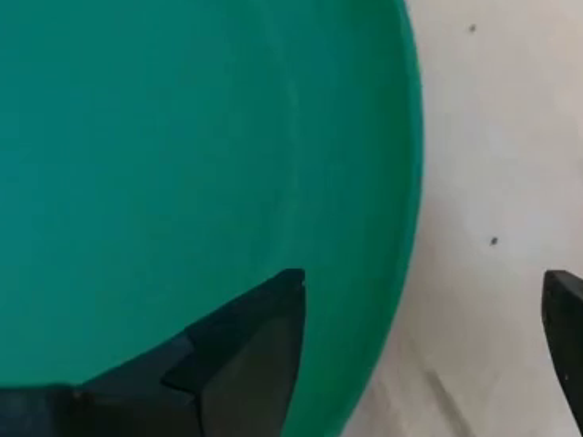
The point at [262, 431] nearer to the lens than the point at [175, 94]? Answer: Yes
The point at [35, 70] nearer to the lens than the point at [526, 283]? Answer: No
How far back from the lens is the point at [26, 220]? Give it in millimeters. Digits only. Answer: 170
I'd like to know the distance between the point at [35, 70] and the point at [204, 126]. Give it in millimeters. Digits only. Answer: 57
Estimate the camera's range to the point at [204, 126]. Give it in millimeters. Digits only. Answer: 159
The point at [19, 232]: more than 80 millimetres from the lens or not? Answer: Yes
